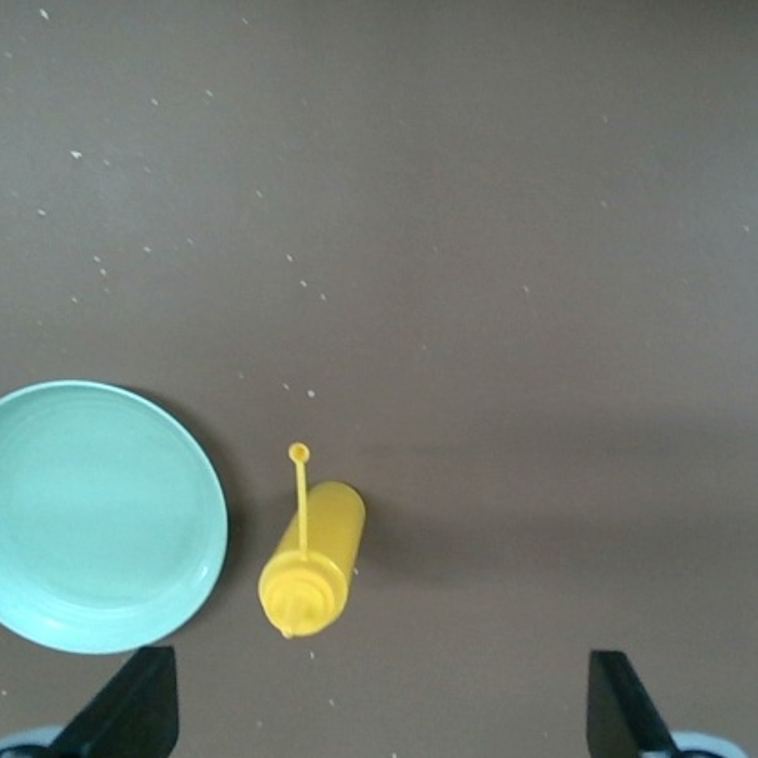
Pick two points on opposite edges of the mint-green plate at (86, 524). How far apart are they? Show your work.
Actual size ≈ 19.6 cm
Opposite edges: (82, 382), (82, 651)
Size in pixels = 651 - 382 = 269 px
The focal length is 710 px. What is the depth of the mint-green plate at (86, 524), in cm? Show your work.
Depth = focal length · actual size / size in pixels = 710 · 19.6 / 269 = 51.7 cm
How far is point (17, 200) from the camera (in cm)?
47.3
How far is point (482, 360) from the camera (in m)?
0.501
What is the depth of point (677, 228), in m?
0.490
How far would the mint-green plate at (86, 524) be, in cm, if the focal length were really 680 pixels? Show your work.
Depth = focal length · actual size / size in pixels = 680 · 19.6 / 269 = 49.5 cm
